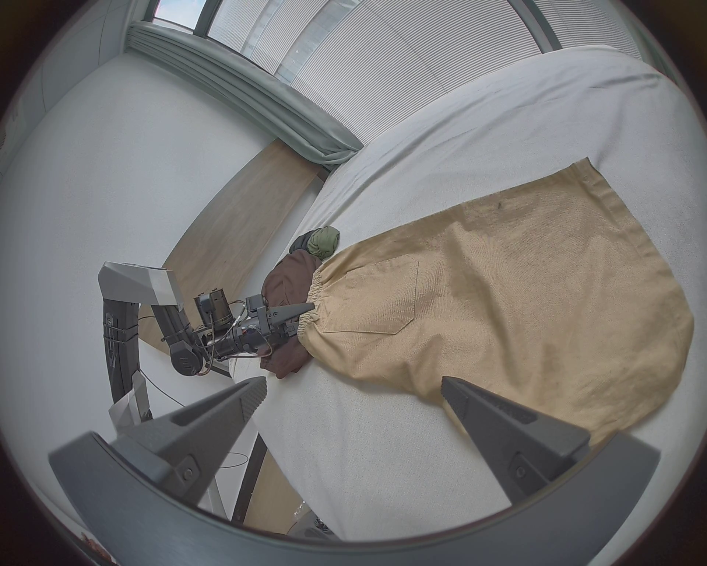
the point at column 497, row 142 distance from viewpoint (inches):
9.8
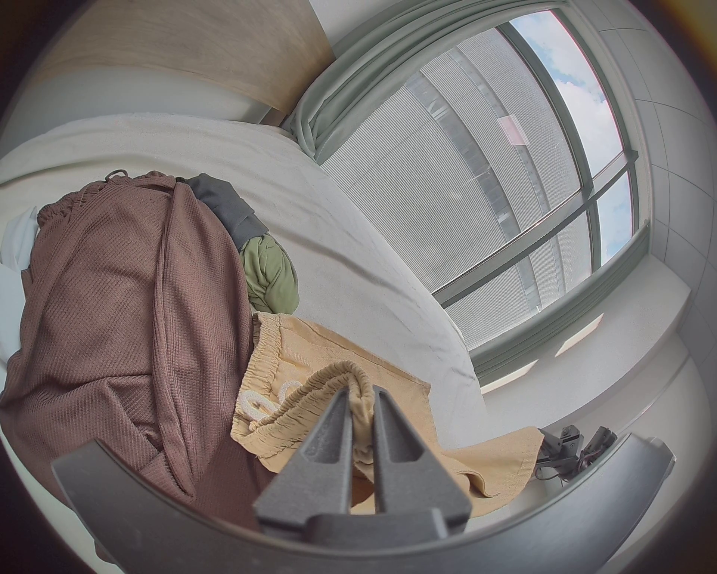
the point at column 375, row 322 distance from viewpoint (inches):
18.7
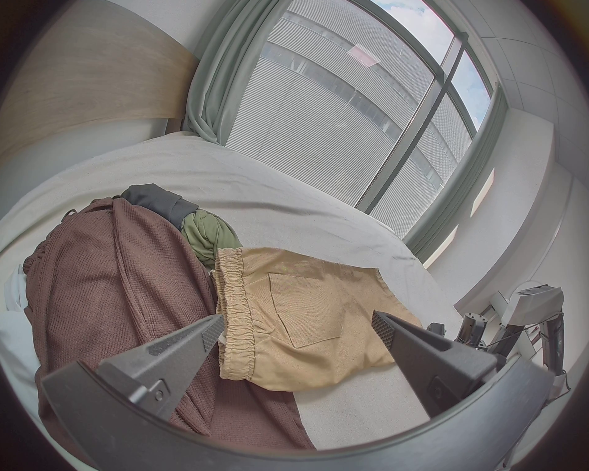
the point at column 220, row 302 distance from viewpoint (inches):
6.5
